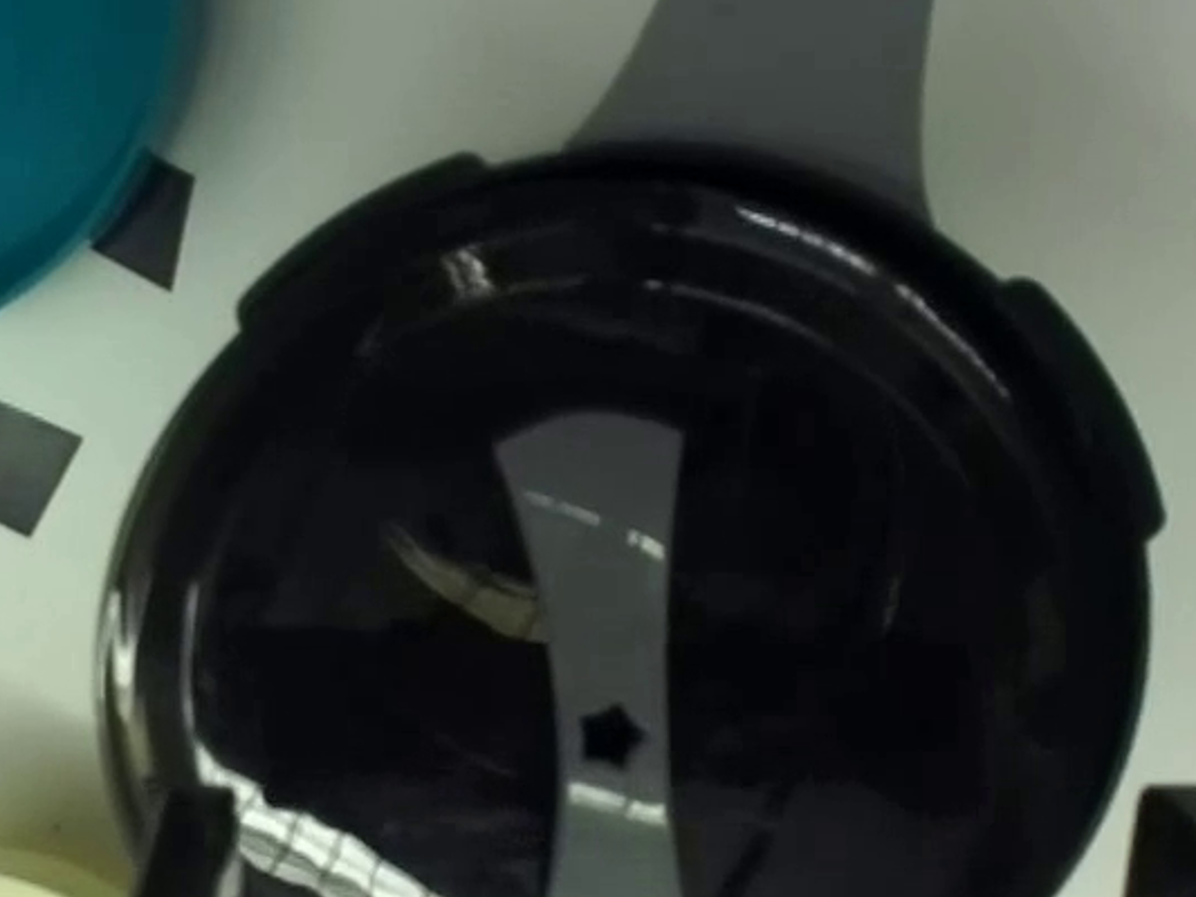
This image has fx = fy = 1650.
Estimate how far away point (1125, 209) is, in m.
0.237
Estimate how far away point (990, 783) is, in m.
0.175
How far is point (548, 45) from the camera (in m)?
0.243
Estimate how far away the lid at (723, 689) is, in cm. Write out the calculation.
Physical size ≈ 10.8 cm
Endpoints: (162, 437), (1083, 851)
Size in pixels = √((1083 − 162)² + (851 − 437)²) = 1010 px
Depth = focal length × physical size ÷ size in pixels = 1650 × 10.8 ÷ 1010 = 17.6 cm
